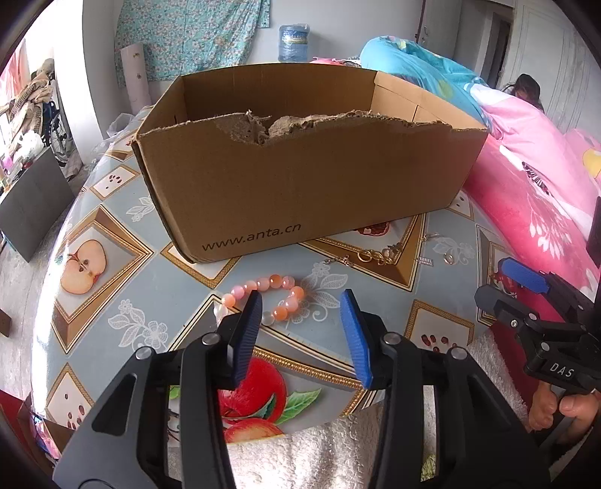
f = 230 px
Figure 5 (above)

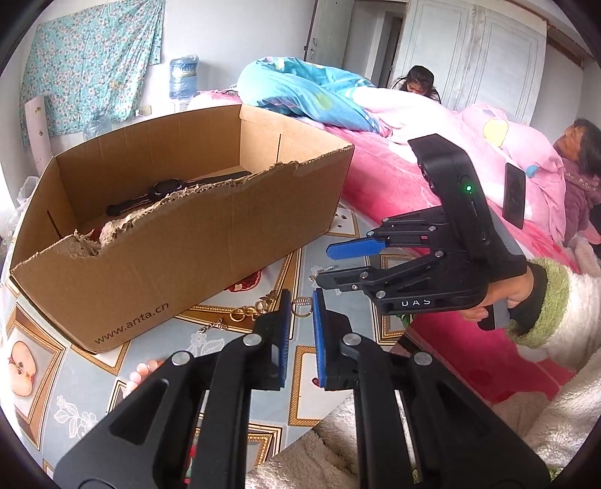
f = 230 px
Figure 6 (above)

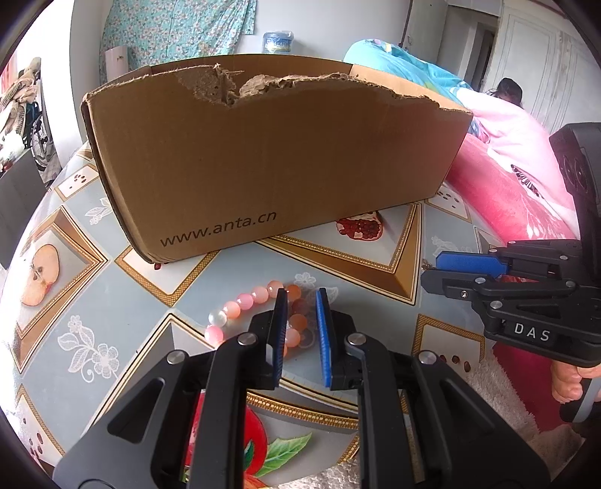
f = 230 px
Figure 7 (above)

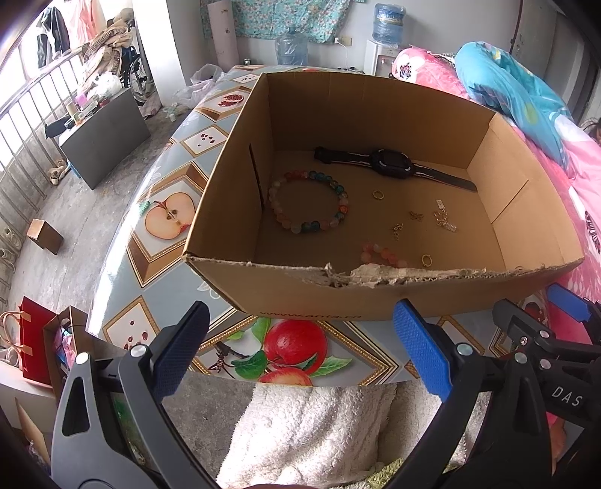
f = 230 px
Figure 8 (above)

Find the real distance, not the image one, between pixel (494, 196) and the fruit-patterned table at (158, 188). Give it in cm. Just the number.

44.3

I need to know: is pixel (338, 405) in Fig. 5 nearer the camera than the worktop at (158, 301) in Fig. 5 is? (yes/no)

Yes

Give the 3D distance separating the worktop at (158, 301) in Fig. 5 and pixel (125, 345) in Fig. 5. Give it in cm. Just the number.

4.8

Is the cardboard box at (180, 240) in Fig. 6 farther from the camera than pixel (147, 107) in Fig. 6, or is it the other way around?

pixel (147, 107) in Fig. 6

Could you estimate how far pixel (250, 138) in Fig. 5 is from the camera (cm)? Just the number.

10.7

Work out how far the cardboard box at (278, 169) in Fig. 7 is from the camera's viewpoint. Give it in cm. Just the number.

11.3

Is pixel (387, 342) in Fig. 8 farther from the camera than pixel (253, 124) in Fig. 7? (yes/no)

Yes

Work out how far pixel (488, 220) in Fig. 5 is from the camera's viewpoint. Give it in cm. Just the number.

24.7

